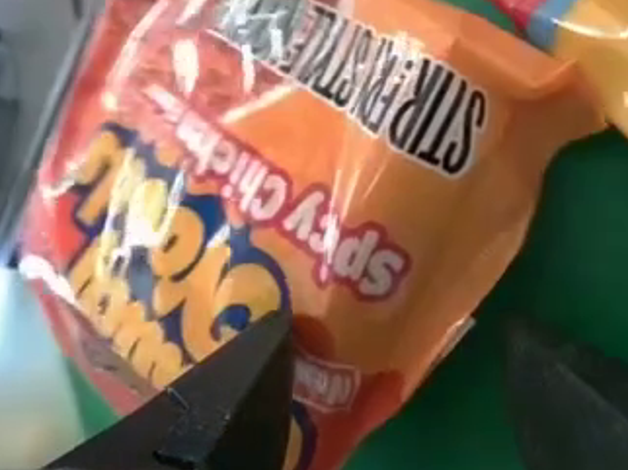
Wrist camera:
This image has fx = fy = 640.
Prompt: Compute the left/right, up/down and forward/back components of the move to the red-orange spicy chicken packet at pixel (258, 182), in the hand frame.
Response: left 2.8 centimeters; up 2.5 centimeters; forward 1.6 centimeters

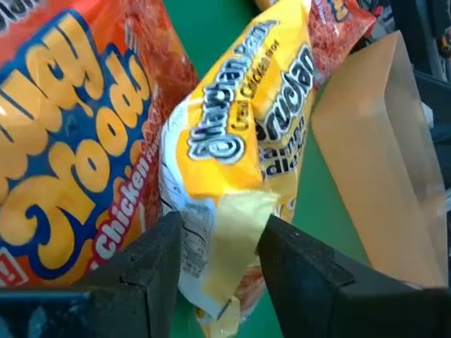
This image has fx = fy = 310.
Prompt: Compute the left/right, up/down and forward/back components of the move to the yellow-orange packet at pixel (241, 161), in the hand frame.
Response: right 0.6 centimeters; up 2.6 centimeters; back 0.5 centimeters

